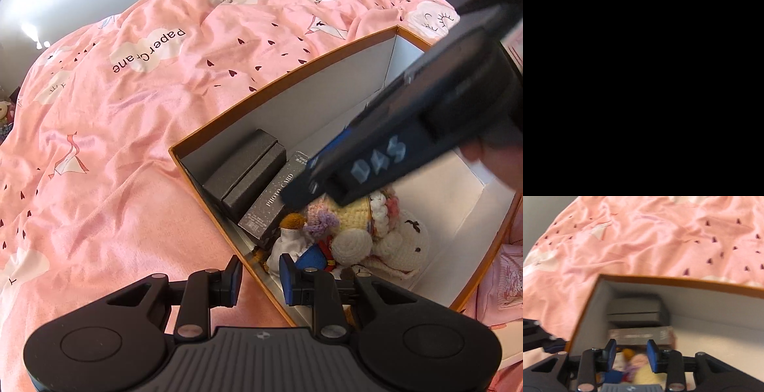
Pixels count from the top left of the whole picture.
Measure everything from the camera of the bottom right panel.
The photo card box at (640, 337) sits 200 millimetres from the camera.
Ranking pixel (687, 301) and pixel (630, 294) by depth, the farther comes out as pixel (630, 294).
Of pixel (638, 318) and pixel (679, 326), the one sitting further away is pixel (679, 326).
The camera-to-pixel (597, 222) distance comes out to 432 millimetres.
